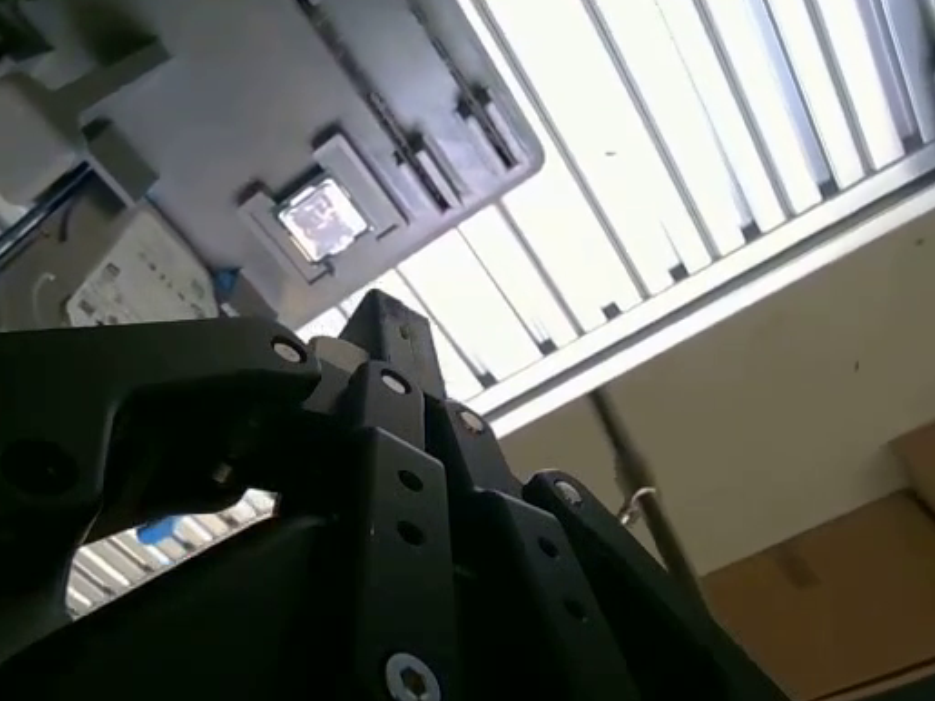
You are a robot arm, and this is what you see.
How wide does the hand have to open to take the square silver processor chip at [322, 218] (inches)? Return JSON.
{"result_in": 1.4}
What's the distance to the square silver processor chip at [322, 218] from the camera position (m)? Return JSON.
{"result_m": 0.350}
